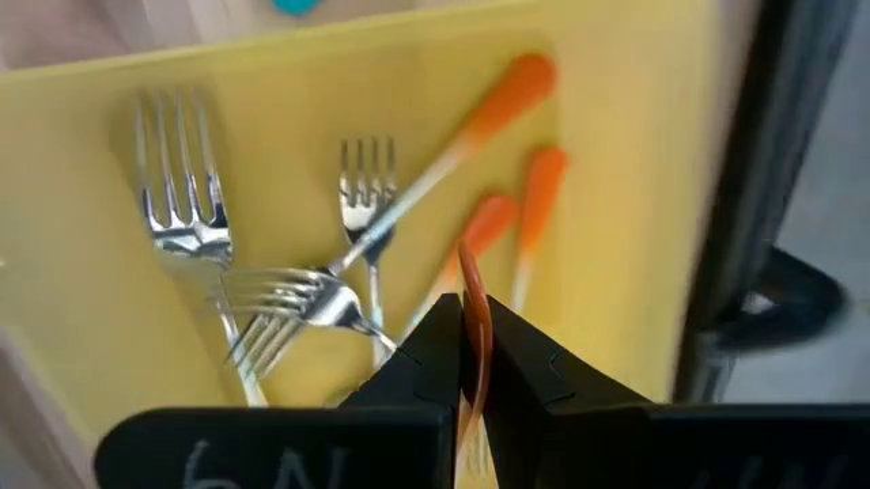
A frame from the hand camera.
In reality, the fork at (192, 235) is three centimetres wide.
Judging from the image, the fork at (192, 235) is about six centimetres long.
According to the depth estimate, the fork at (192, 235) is fifteen centimetres from the camera.
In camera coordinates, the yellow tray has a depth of sixteen centimetres.
